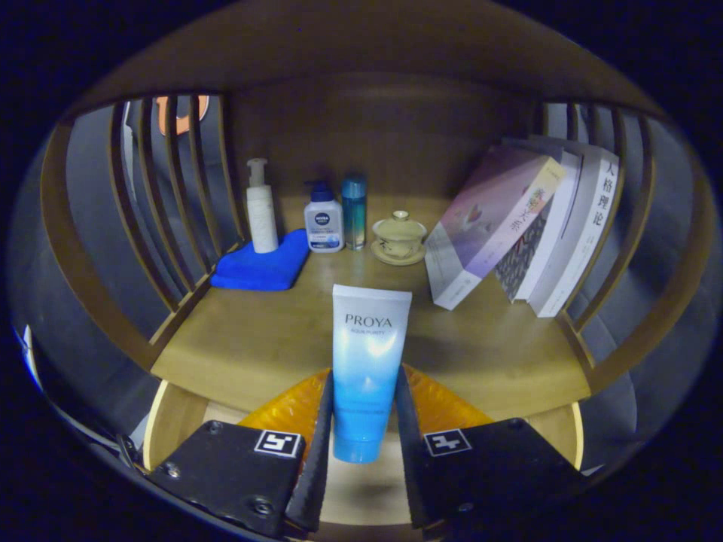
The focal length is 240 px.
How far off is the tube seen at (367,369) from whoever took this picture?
0.117 metres or so.
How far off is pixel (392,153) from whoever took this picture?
0.334 metres or so.
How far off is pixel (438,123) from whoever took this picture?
0.290 metres or so.
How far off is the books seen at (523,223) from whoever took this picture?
0.205 metres or so.
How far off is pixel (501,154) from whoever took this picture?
0.256 metres or so.
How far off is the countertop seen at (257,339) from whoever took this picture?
0.251 metres or so.
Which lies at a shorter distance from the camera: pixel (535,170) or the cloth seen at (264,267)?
Pixel (535,170) is closer.
